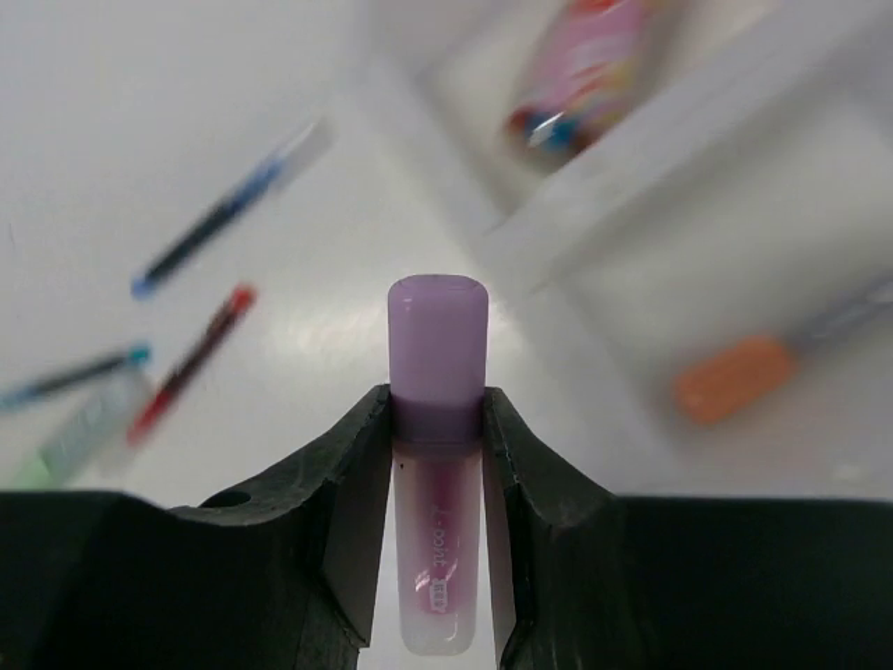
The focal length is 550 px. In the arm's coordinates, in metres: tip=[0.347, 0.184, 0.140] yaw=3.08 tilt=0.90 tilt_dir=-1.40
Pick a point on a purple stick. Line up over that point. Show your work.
Purple stick: pixel (437, 328)
Where the gripper would land: (437, 401)
Gap right in the image ≈ 0.009 m
Gap up in the image ≈ 0.020 m
Image right, in the arm's axes = (cos(yaw), sin(yaw)) = (cos(3.08), sin(3.08)) = (-0.998, 0.062)
Image up, in the arm's axes = (-sin(yaw), cos(yaw)) = (-0.062, -0.998)
Move = gap right × image right + gap up × image up = 0.009 × (-0.998, 0.062) + 0.020 × (-0.062, -0.998) = (-0.010, -0.019) m
New position = tip + move = (0.347, 0.184) + (-0.010, -0.019) = (0.337, 0.165) m
Distance to move = √((-0.010)² + (-0.019)²) = 0.021 m
Lined up before moving (within 0.02 m)? 0.021 ≥ 0.02, so no
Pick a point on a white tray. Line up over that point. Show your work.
White tray: pixel (627, 182)
Where the gripper would land: (437, 401)
Gap right in the image ≈ 0.050 m
Gap up in the image ≈ 0.068 m
Image right, in the arm's axes = (cos(yaw), sin(yaw)) = (cos(3.08), sin(3.08)) = (-0.998, 0.062)
Image up, in the arm's axes = (-sin(yaw), cos(yaw)) = (-0.062, -0.998)
Move = gap right × image right + gap up × image up = 0.050 × (-0.998, 0.062) + 0.068 × (-0.062, -0.998) = (-0.054, -0.065) m
New position = tip + move = (0.347, 0.184) + (-0.054, -0.065) = (0.293, 0.119) m
Distance to move = √((-0.054)² + (-0.065)²) = 0.085 m
Lined up before moving (within 0.02 m)? 0.085 ≥ 0.02, so no
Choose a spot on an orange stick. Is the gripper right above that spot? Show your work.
Orange stick: pixel (733, 377)
Where the gripper would land: (437, 401)
Gap right in the image ≈ 0.094 m
Gap up in the image ≈ 0.001 m
Image right, in the arm's axes = (cos(yaw), sin(yaw)) = (cos(3.08), sin(3.08)) = (-0.998, 0.062)
Image up, in the arm's axes = (-sin(yaw), cos(yaw)) = (-0.062, -0.998)
Move = gap right × image right + gap up × image up = 0.094 × (-0.998, 0.062) + 0.001 × (-0.062, -0.998) = (-0.094, 0.005) m
New position = tip + move = (0.347, 0.184) + (-0.094, 0.005) = (0.253, 0.189) m
Distance to move = √((-0.094)² + 0.005²) = 0.094 m
Lined up (within 0.02 m)? 0.094 ≥ 0.02, so no
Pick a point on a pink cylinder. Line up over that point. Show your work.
Pink cylinder: pixel (586, 70)
Where the gripper would land: (437, 401)
Gap right in the image ≈ 0.036 m
Gap up in the image ≈ 0.119 m
Image right, in the arm's axes = (cos(yaw), sin(yaw)) = (cos(3.08), sin(3.08)) = (-0.998, 0.062)
Image up, in the arm's axes = (-sin(yaw), cos(yaw)) = (-0.062, -0.998)
Move = gap right × image right + gap up × image up = 0.036 × (-0.998, 0.062) + 0.119 × (-0.062, -0.998) = (-0.043, -0.117) m
New position = tip + move = (0.347, 0.184) + (-0.043, -0.117) = (0.304, 0.067) m
Distance to move = √((-0.043)² + (-0.117)²) = 0.125 m
Lined up before moving (within 0.02 m)? 0.125 ≥ 0.02, so no
